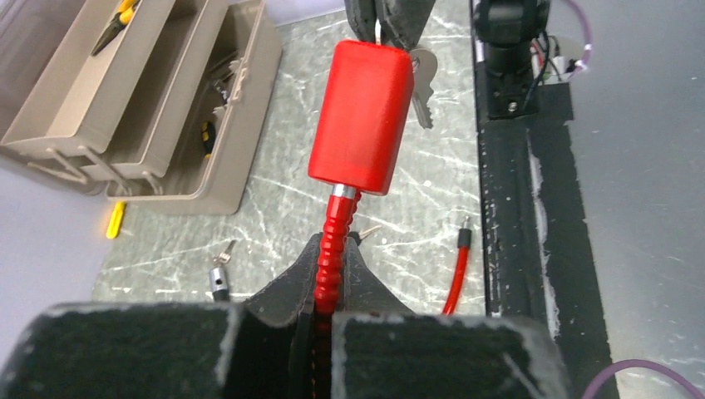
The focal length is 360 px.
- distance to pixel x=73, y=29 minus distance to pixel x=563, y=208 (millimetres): 146
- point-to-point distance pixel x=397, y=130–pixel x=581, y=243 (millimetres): 445
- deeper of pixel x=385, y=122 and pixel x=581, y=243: pixel x=581, y=243
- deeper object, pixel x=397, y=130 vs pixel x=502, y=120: pixel x=502, y=120
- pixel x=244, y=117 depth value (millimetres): 630
